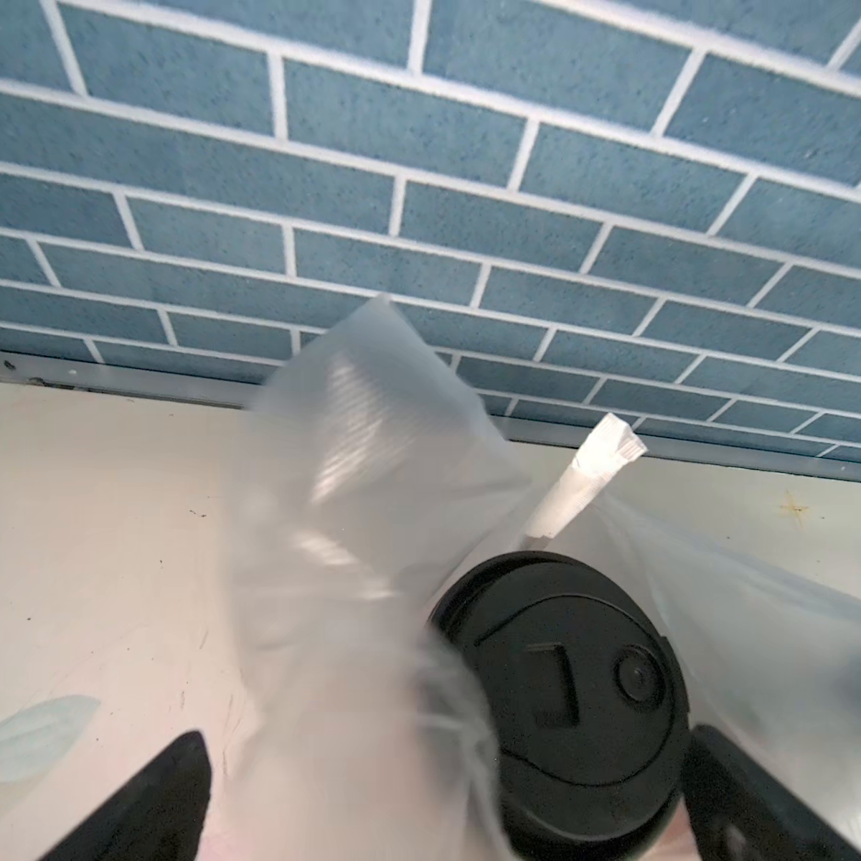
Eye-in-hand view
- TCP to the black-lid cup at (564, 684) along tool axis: 4 cm
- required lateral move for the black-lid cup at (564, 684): right
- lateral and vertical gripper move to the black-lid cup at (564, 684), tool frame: 3 cm right and 3 cm down
